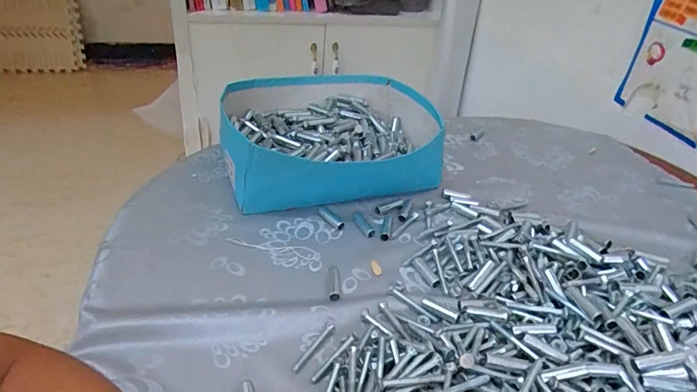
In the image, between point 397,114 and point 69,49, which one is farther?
point 69,49

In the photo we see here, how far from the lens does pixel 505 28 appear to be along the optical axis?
4.106ft

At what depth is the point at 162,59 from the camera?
2453mm

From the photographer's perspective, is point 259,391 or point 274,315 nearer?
point 259,391

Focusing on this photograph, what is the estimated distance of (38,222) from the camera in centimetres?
155.7

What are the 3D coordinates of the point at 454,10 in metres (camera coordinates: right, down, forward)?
(0.309, -0.543, 1.311)

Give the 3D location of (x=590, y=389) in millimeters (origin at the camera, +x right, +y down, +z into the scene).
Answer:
(199, 159, 369)

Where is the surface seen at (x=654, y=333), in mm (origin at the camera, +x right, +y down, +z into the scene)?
(283, 127, 414)

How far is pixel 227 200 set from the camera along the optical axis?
0.56 meters

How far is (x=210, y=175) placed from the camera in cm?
61.6

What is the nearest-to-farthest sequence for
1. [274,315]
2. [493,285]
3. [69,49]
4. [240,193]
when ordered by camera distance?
[274,315] < [493,285] < [240,193] < [69,49]

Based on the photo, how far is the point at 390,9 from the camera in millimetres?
1337

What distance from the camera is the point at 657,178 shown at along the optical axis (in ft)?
2.33

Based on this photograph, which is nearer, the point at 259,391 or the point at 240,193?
the point at 259,391

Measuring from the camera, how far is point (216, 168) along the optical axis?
626 millimetres

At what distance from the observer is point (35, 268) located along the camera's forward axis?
145.5cm

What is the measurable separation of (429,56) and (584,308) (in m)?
1.07

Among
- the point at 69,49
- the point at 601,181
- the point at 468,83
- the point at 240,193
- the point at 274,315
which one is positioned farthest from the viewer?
the point at 69,49

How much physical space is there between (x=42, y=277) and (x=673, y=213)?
5.540ft

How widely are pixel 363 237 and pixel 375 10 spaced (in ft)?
3.27

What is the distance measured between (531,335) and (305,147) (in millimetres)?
353

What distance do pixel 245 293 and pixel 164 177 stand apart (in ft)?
0.82

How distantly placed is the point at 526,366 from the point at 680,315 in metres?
0.19
